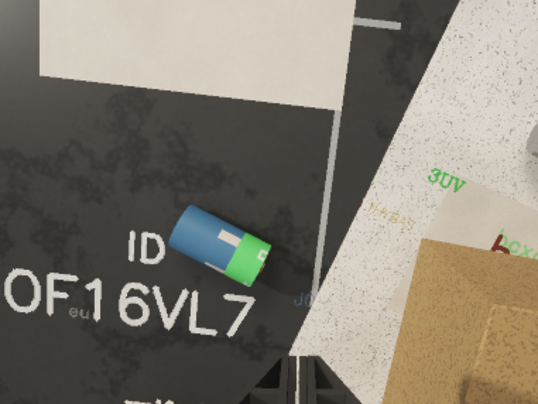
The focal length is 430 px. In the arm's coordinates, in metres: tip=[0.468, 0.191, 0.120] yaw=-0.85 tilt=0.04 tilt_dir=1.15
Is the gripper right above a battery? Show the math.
Battery: pixel (219, 245)
Going straight down, the gripper lands at: (303, 237)
Offset right in the image ≈ -0.044 m
Offset up in the image ≈ 0.001 m
Image right, in the arm's axes = (cos(yaw), sin(yaw)) = (cos(-0.85), sin(-0.85)) = (0.660, -0.751)
Image up, in the arm's axes = (-sin(yaw), cos(yaw)) = (0.751, 0.660)
Move = offset right × image right + offset up × image up = -0.044 × (0.660, -0.751) + 0.001 × (0.751, 0.660) = (-0.028, 0.034) m
Goal = tip + move = (0.468, 0.191) + (-0.028, 0.034) = (0.440, 0.225) m
Distance to move = √((-0.028)² + 0.034²) = 0.044 m
Lined up (within 0.02 m)? 0.044 ≥ 0.02, so no
